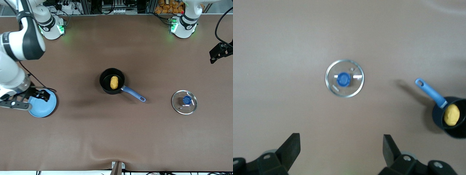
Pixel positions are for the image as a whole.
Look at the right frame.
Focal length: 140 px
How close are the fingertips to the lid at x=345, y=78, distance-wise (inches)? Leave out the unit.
17.2

